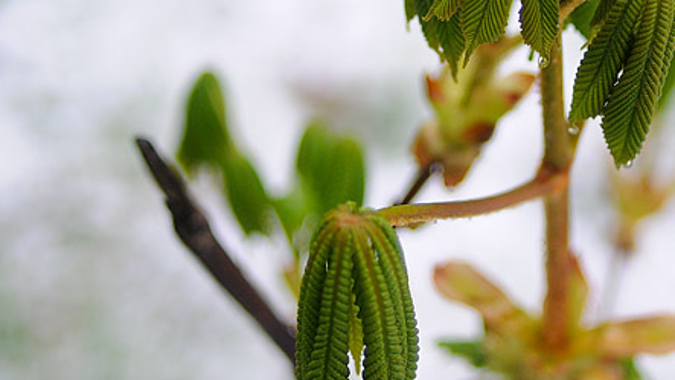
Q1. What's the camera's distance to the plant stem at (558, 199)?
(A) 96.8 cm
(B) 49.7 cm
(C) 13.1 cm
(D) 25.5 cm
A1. (D)

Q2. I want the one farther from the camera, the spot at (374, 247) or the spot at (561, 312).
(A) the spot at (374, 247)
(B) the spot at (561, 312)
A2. (B)

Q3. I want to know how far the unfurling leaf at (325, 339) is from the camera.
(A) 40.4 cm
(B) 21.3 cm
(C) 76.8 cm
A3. (B)

